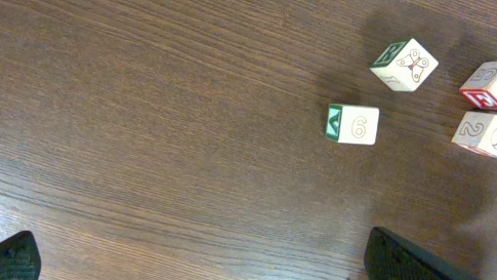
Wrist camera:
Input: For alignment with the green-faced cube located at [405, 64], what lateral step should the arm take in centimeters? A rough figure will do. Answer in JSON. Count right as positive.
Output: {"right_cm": 16}
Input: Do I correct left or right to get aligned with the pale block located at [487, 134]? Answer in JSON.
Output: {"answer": "right"}
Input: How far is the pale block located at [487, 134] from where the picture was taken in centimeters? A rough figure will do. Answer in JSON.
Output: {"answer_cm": 27}
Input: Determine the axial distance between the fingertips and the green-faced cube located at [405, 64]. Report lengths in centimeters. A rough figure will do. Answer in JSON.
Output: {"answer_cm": 19}
